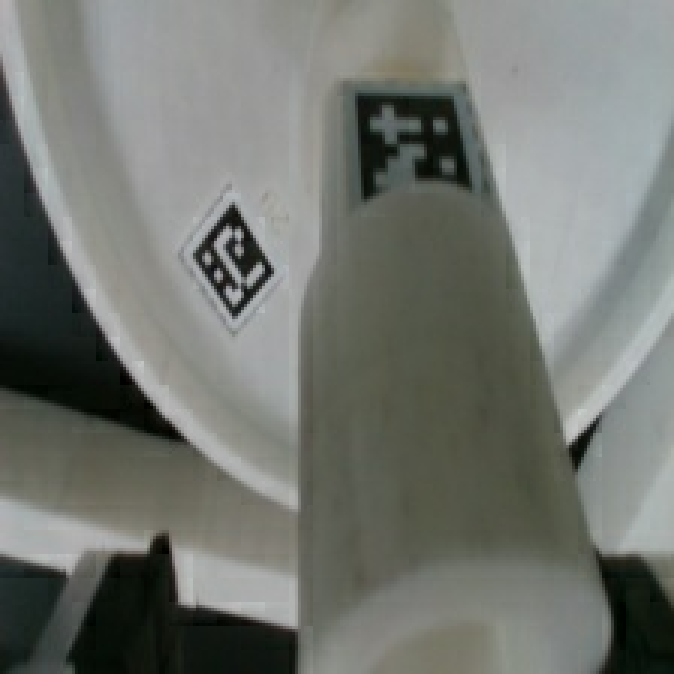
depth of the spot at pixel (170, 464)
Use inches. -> 7.3in.
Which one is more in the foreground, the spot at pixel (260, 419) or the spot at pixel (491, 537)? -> The spot at pixel (491, 537).
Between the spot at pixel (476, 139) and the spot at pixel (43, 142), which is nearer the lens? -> The spot at pixel (476, 139).
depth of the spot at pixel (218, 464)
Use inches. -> 7.1in.
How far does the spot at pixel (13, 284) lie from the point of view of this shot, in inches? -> 6.7in.
